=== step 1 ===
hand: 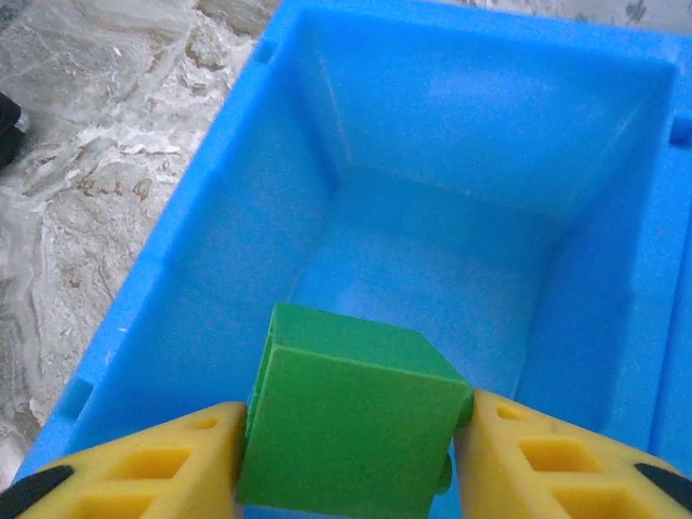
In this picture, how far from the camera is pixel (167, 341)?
146 millimetres or so.

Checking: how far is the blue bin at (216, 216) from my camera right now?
153 millimetres or so.

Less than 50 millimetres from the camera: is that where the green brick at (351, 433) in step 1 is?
nope

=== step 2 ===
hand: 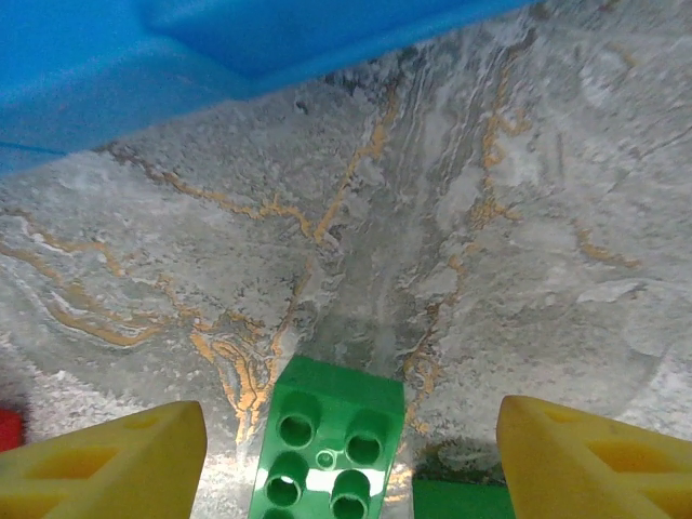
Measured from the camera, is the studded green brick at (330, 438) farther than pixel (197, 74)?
yep

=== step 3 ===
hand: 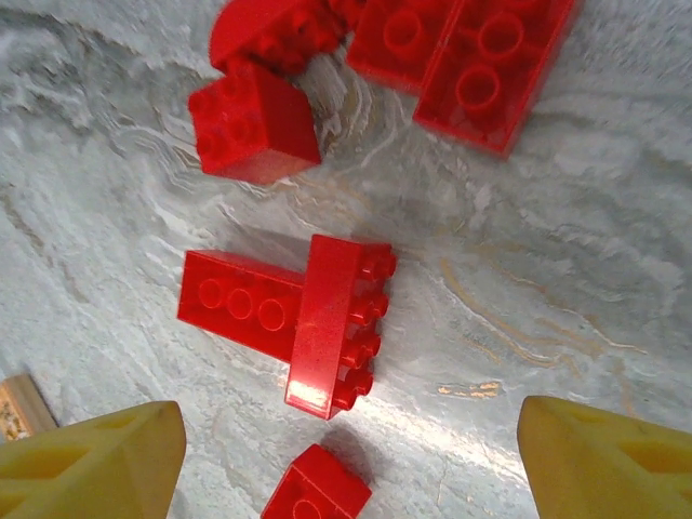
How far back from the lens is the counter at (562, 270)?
The depth is 143 millimetres.

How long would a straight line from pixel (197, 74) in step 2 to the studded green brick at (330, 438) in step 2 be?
Looks like 83 millimetres.

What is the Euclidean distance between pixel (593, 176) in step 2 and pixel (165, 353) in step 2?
About 125 millimetres, straight-line.

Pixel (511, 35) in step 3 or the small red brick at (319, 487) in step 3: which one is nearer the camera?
It's pixel (511, 35) in step 3.

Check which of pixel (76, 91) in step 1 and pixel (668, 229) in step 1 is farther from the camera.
The farther one is pixel (76, 91) in step 1.

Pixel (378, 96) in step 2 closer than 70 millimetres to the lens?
nope

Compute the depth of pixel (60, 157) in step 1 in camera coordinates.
309 millimetres or so.

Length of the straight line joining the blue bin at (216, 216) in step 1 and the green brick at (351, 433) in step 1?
They're about 101 millimetres apart.

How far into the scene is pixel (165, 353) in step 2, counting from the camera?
That's 122 millimetres.

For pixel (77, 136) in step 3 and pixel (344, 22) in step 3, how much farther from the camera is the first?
The gap is 86 millimetres.

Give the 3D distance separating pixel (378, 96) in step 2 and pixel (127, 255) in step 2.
My estimate is 82 millimetres.

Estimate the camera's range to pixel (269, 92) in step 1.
Looks like 160 millimetres.

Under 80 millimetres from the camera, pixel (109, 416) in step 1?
nope

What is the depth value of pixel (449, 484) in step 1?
Close to 85 millimetres.

